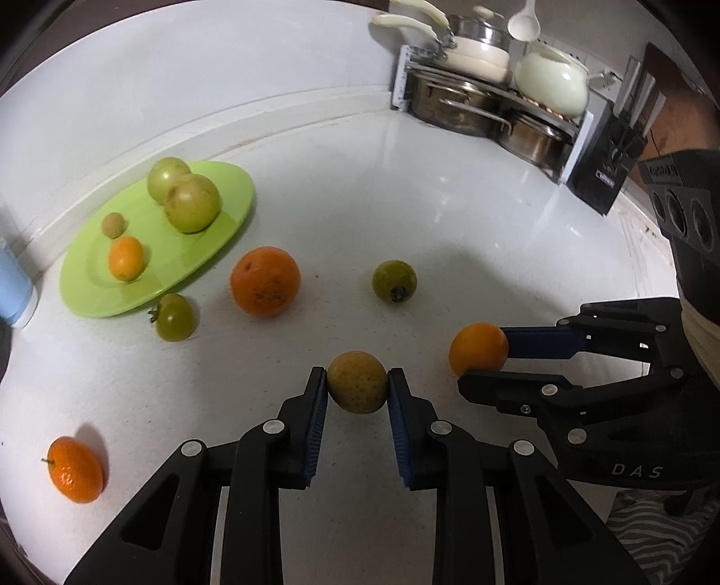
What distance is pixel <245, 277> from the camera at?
14.3 cm

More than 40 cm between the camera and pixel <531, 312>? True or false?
false

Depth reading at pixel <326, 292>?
18.4 cm

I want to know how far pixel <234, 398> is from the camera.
13.5 cm

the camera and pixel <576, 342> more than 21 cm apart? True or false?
false

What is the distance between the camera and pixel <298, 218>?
23.0 cm

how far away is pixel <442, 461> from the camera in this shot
6.8 cm

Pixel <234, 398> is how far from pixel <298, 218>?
16.0 cm

